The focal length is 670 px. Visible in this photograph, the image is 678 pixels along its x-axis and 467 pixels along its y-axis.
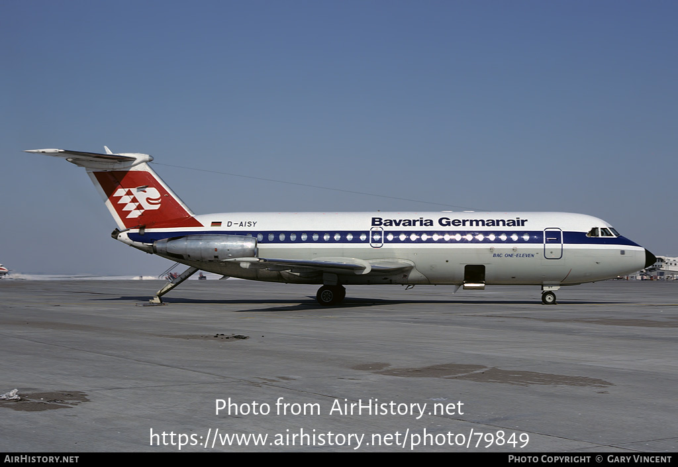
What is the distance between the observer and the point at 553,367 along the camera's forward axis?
12.2 meters

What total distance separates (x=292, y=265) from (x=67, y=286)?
38748 millimetres

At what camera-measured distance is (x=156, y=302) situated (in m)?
31.6

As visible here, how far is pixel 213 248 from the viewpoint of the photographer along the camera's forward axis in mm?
29844

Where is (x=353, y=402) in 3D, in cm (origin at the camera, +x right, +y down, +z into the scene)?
(20, 227, 896)

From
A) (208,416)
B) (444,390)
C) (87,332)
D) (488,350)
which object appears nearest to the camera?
(208,416)

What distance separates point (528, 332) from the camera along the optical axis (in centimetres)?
1870

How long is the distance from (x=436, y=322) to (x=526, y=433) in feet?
47.7

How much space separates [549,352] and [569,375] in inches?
127

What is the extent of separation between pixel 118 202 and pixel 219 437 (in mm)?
26276

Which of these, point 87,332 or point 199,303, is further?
point 199,303

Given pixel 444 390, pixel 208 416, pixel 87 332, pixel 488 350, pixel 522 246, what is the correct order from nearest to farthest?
pixel 208 416 → pixel 444 390 → pixel 488 350 → pixel 87 332 → pixel 522 246

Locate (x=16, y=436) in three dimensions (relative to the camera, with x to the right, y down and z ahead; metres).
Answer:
(-3.41, 2.14, 7.05)

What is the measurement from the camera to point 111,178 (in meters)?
31.6

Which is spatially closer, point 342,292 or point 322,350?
point 322,350

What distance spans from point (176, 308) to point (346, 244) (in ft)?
26.3

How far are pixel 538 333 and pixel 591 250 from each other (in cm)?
1284

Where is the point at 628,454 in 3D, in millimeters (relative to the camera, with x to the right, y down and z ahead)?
(2815, 2154, 6496)

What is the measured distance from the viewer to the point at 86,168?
31438mm

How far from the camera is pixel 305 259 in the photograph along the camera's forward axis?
3070cm

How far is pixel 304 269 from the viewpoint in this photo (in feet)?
94.7

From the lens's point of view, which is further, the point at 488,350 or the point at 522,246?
the point at 522,246

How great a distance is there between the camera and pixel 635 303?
109 feet
